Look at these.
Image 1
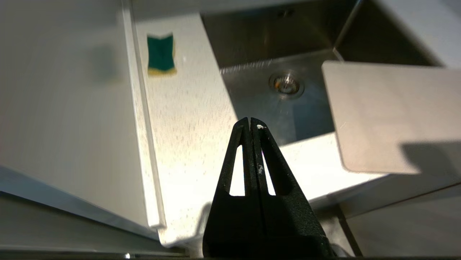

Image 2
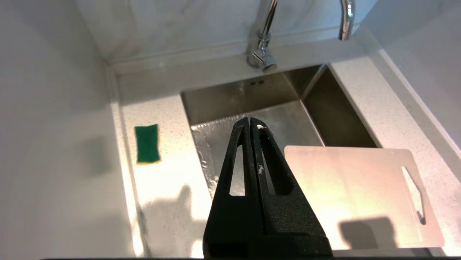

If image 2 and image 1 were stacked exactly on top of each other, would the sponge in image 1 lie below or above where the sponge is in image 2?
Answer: above
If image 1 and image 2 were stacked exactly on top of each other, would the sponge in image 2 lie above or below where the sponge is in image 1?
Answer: below
